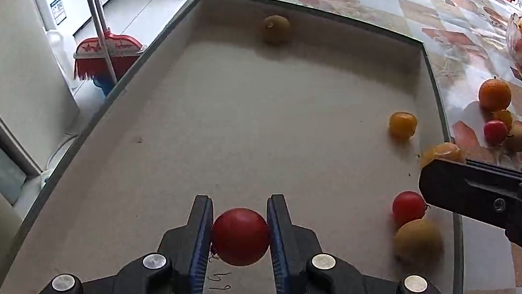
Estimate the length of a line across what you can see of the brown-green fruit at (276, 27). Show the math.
Physical size: about 2.7 cm
Edges: (273, 46), (278, 15)
Apparent size = sqrt((278 - 273)^2 + (46 - 15)^2) = 31 px
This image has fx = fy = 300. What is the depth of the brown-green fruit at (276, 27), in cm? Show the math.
Distance from the camera = focal length * physical size / apparent size = 300 * 2.7 / 31 = 26.1 cm
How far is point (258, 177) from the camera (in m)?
0.18
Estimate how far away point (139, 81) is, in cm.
19.4
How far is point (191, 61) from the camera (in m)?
0.24
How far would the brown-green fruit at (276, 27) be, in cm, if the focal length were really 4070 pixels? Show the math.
Distance from the camera = focal length * physical size / apparent size = 4070 * 2.7 / 31 = 354.5 cm
